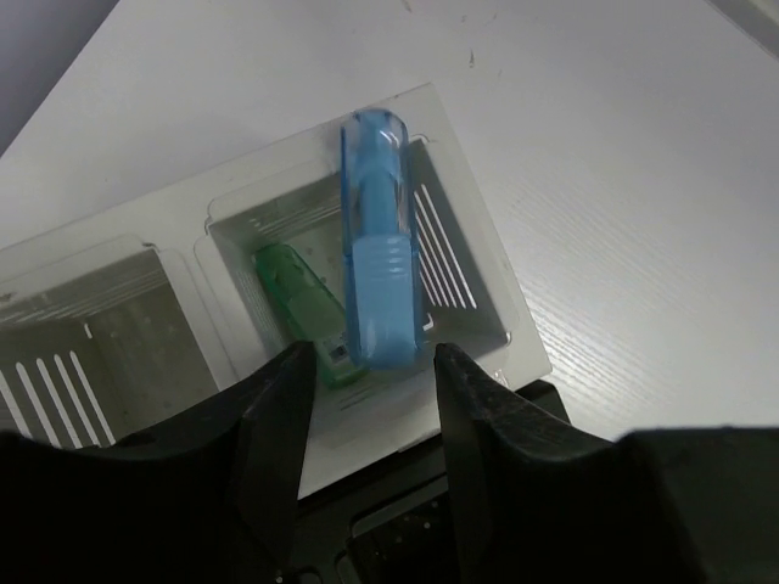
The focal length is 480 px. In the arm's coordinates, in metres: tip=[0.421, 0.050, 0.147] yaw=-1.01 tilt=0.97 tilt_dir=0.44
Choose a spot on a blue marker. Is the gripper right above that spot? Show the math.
Blue marker: at (385, 335)
Going straight down, the gripper lands at: (374, 350)
Offset right in the picture ≈ 0.001 m
Offset up in the picture ≈ 0.005 m
Picture right, in the arm's axes = (cos(yaw), sin(yaw)) = (cos(-1.01), sin(-1.01)) = (0.532, -0.847)
Picture up, in the arm's axes = (-sin(yaw), cos(yaw)) = (0.847, 0.532)
Move = offset right × picture right + offset up × picture up = 0.001 × (0.532, -0.847) + 0.005 × (0.847, 0.532) = (0.005, 0.002) m
Goal = tip + move = (0.421, 0.050) + (0.005, 0.002) = (0.426, 0.052) m
Distance to move = √(0.005² + 0.002²) = 0.005 m
Lined up (within 0.02 m)? 0.005 < 0.02, so yes
